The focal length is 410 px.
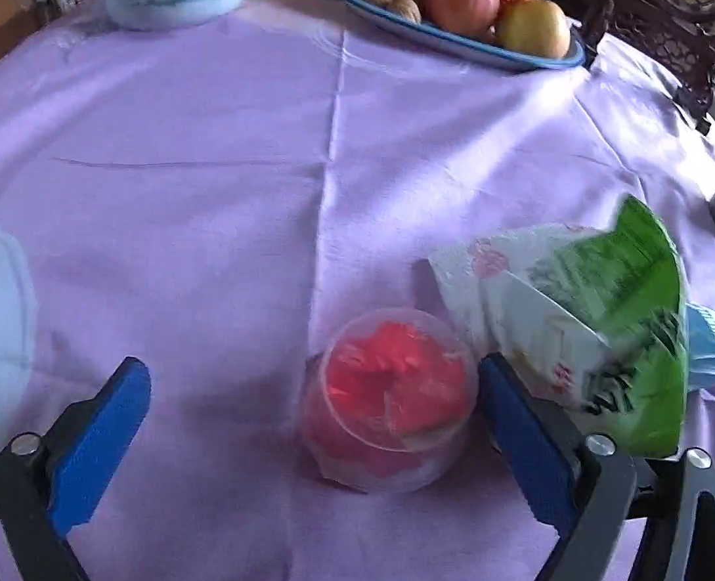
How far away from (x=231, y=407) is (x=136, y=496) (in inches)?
1.74

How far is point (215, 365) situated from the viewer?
0.130 m

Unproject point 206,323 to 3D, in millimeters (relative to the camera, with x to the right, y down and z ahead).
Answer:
(-54, 12, 138)

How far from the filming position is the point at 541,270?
127 millimetres

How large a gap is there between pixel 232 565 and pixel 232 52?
307 mm

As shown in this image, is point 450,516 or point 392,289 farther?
point 392,289

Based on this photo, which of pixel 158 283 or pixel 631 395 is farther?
pixel 158 283

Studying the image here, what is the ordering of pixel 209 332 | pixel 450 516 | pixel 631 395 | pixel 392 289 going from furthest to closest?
pixel 392 289 → pixel 209 332 → pixel 450 516 → pixel 631 395

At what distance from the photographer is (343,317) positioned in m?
0.148

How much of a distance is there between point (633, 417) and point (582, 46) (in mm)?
472

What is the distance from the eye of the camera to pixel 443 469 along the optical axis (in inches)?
4.33

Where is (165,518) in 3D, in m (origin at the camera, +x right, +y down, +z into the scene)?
(-0.055, 0.072, 0.099)

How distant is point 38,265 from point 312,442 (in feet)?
0.446

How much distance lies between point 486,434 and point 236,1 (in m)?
0.377

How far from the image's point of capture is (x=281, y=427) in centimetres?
12.3

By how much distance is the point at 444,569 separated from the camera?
0.105 meters

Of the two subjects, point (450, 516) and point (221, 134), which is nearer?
point (450, 516)

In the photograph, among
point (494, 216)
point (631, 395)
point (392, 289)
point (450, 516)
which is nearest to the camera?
point (631, 395)

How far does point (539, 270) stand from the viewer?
128mm

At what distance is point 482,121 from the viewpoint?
0.787 feet

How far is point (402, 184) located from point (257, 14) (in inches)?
10.05

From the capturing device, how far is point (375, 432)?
98mm

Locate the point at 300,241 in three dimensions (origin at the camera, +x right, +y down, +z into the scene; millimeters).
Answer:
(-23, -20, 164)
